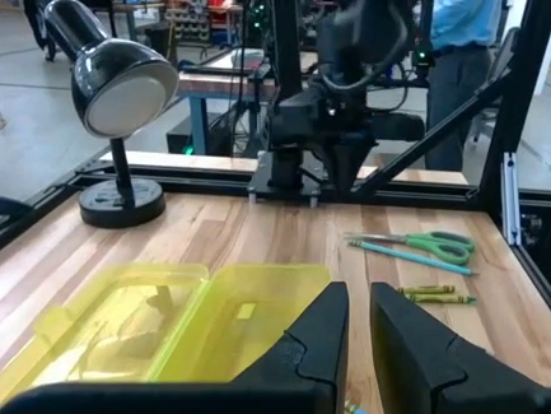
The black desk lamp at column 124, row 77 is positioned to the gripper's left.
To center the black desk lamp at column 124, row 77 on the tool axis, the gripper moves 23 centimetres left and 6 centimetres up.
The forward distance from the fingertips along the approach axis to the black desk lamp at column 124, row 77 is 38 centimetres.
